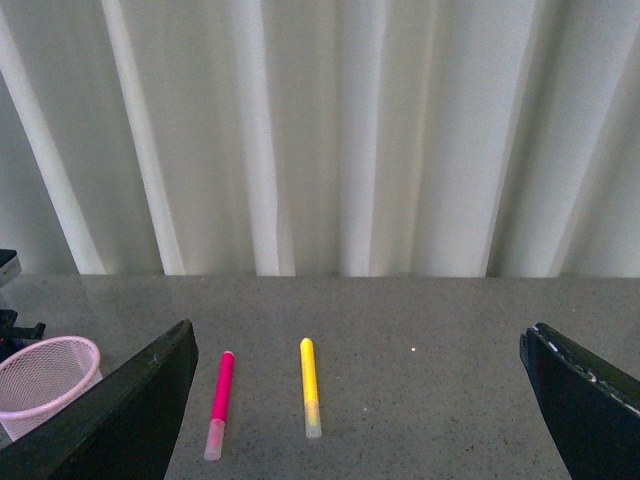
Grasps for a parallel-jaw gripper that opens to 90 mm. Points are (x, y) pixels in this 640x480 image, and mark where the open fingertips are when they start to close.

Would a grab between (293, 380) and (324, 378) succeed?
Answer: Yes

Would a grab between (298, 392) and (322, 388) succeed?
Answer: Yes

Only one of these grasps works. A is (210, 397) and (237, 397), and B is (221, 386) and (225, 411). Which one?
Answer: A

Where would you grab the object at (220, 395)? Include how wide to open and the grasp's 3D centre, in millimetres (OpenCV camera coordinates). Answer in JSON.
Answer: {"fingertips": [[207, 399], [239, 397]], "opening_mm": 36, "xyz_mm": [-106, 168, 434]}

